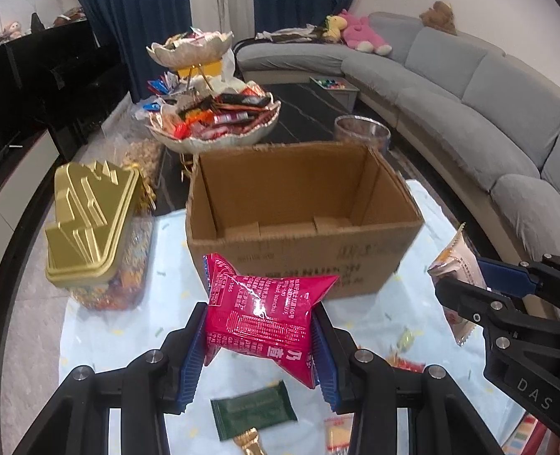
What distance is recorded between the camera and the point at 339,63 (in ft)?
5.16

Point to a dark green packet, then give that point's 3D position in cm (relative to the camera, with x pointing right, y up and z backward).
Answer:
[254,412], at (-2.3, -20.2, -22.6)

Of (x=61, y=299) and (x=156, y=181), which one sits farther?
(x=61, y=299)

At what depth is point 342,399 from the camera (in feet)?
0.20

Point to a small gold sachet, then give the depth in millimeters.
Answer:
(256, 451), 193 millimeters

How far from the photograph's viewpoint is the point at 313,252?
0.759 feet

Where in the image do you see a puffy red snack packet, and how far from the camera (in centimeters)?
(261,318), 9.3 centimeters

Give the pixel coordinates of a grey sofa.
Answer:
(489,98)

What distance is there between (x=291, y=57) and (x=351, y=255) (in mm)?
1781

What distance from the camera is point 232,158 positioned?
12.08 inches

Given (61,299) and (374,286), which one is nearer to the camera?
(374,286)

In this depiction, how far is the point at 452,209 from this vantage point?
1051 mm

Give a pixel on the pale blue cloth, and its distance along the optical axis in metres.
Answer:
(171, 276), 0.349 metres

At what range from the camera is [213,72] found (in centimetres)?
81.8

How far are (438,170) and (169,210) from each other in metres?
1.14

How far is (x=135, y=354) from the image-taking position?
264mm

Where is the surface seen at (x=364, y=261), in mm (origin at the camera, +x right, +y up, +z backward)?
(90, -35, -260)

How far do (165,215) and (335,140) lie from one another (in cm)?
32.5

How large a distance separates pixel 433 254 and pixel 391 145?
3.935ft

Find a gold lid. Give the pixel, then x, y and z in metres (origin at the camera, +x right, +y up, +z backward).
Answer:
(90, 219), at (-0.233, 0.014, -0.254)

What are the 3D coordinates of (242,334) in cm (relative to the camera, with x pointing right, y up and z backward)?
(-1.4, -4.0, -9.0)

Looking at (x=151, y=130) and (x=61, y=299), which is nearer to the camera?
(x=151, y=130)

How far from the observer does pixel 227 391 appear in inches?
9.76
